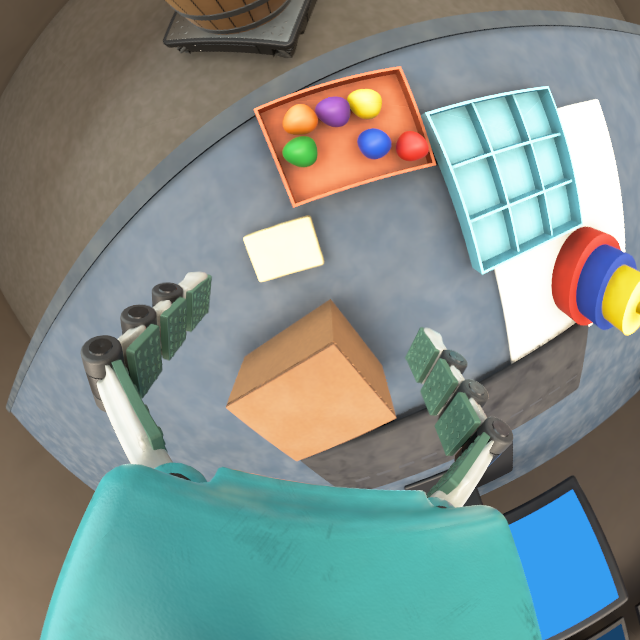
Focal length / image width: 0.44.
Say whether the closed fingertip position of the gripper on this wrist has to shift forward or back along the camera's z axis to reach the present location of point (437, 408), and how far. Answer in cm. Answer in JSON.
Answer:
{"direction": "back", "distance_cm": 3.2}

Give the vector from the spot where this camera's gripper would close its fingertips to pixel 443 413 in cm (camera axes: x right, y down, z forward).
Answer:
(5.6, 4.1, -4.1)

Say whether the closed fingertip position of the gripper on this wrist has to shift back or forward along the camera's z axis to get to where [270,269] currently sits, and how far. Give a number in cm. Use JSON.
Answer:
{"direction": "forward", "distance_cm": 14.1}

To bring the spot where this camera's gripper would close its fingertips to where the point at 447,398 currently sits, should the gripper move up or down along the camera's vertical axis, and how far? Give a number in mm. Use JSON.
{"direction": "down", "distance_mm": 36}

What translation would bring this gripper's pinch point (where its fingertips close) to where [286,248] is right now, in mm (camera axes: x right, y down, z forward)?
(-32, -73, 130)

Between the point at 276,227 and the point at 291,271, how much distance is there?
50mm

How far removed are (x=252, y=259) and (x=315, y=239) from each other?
0.229ft

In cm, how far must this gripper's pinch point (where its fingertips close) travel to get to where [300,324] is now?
17.2

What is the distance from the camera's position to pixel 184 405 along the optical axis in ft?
1.354

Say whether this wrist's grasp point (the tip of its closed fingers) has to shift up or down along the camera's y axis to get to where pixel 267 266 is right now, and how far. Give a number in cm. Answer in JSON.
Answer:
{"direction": "up", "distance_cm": 5.6}

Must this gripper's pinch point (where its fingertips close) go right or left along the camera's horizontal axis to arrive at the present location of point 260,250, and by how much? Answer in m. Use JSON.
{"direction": "left", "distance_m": 0.059}

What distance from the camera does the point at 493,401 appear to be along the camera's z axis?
0.375m

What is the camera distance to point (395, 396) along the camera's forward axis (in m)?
0.395

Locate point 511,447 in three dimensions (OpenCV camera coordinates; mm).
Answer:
(419, 279, 467)

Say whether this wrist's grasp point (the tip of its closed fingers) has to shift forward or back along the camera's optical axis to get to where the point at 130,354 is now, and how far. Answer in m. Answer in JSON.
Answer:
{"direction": "back", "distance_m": 0.075}

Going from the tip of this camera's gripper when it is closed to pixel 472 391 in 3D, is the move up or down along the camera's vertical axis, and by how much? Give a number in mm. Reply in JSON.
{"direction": "down", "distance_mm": 31}

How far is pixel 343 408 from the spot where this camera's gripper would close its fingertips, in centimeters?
15.7

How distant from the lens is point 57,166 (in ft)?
2.578

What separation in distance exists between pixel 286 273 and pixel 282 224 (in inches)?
2.07

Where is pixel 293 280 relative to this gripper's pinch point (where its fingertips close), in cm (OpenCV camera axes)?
(-2.7, -4.4, 16.2)
